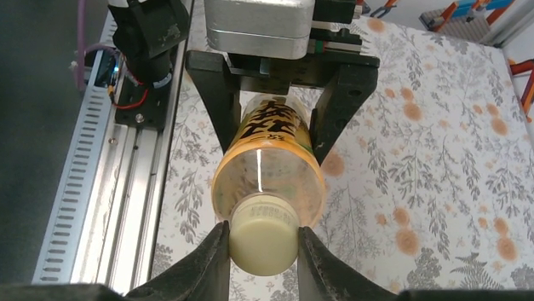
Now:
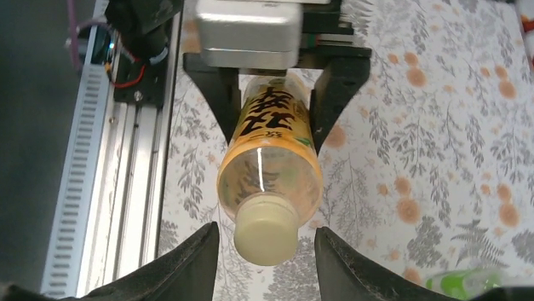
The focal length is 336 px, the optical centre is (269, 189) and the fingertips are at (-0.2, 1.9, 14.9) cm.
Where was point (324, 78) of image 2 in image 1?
[328, 92]
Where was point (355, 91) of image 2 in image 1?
[360, 105]
